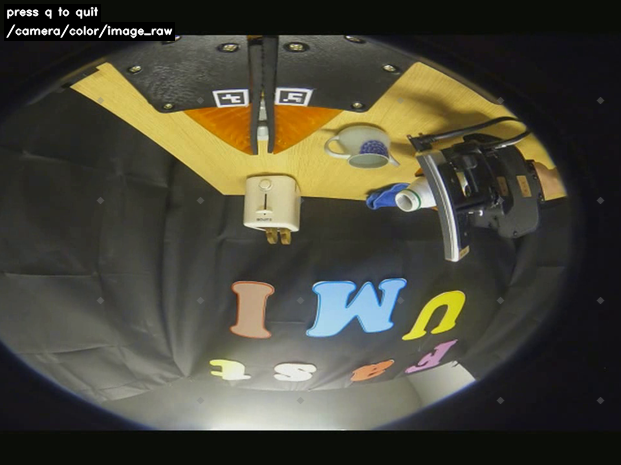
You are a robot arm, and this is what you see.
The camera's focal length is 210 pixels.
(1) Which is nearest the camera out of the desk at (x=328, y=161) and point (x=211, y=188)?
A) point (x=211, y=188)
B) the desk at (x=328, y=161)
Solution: B) the desk at (x=328, y=161)
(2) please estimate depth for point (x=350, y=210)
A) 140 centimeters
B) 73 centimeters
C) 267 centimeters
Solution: B) 73 centimeters
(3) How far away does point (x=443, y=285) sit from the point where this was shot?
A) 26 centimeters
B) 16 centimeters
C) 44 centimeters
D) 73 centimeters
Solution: D) 73 centimeters
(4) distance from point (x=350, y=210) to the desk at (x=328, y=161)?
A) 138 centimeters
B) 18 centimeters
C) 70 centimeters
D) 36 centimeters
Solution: D) 36 centimeters
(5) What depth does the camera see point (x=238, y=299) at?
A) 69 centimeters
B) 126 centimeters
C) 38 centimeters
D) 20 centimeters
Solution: A) 69 centimeters
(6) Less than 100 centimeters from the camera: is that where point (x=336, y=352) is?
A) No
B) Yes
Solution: B) Yes
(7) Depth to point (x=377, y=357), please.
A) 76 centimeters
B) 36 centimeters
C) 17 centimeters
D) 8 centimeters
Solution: A) 76 centimeters
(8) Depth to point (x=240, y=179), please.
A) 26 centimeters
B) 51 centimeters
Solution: B) 51 centimeters
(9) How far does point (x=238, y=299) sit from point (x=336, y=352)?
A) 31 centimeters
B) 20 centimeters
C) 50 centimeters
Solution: C) 50 centimeters
